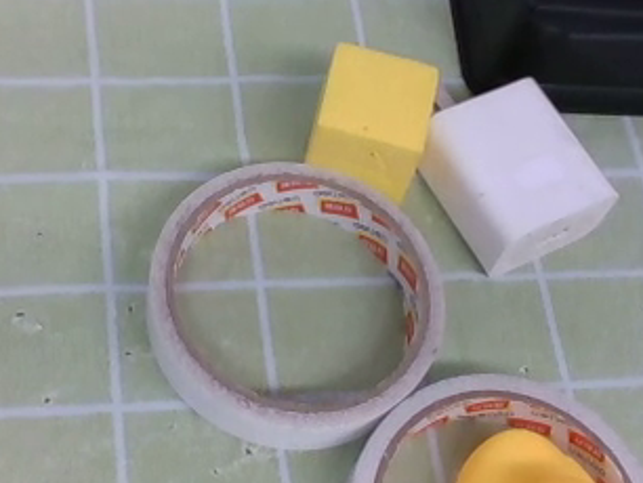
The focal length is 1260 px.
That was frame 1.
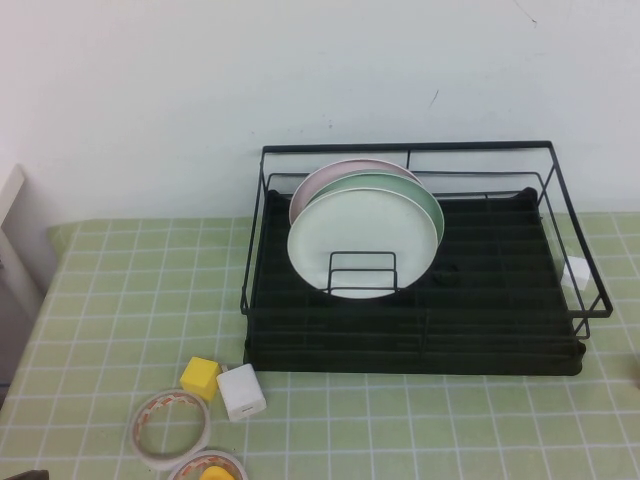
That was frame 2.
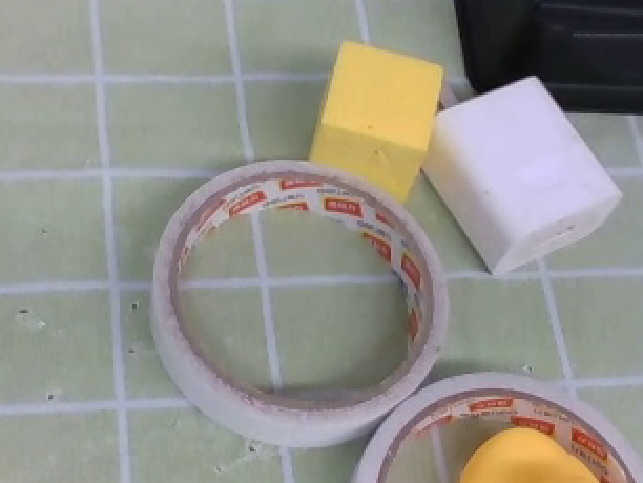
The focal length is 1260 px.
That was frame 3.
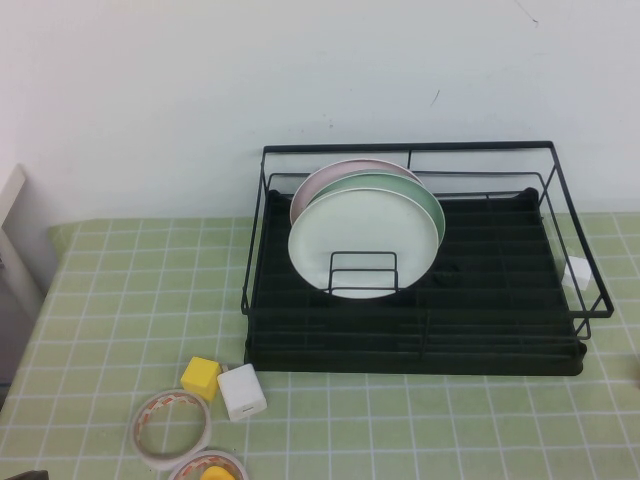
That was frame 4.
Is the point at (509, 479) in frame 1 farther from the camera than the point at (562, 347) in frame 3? no
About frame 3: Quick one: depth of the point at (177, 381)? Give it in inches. 15.5
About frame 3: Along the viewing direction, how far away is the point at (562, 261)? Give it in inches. 17.7
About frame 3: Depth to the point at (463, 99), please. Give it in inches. 19.0
